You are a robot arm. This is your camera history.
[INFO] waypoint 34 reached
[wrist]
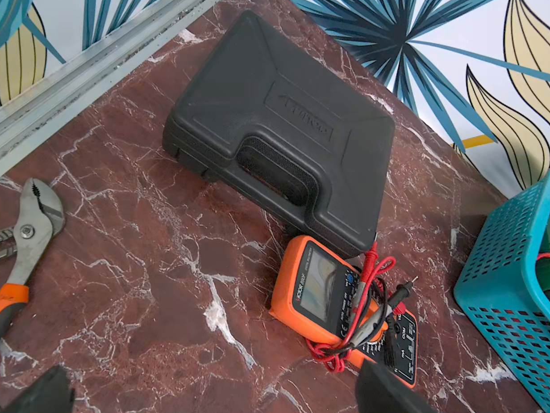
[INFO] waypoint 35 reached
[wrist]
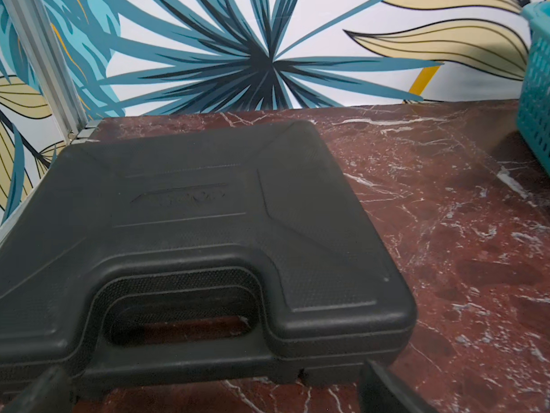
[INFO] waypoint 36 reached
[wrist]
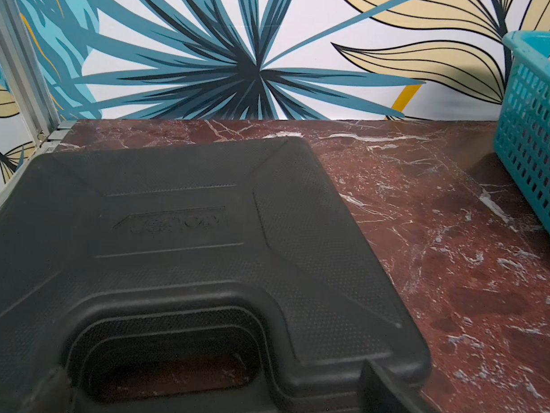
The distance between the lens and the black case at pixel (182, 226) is 17 centimetres.
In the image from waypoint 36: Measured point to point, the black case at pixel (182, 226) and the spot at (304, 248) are 7 centimetres apart.
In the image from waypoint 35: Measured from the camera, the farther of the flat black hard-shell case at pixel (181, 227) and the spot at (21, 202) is the spot at (21, 202).
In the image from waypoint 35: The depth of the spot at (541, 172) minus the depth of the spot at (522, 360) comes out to 13 centimetres.
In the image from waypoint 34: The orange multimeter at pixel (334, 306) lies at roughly 30 centimetres from the camera.
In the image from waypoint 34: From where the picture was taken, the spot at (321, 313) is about 29 centimetres away.
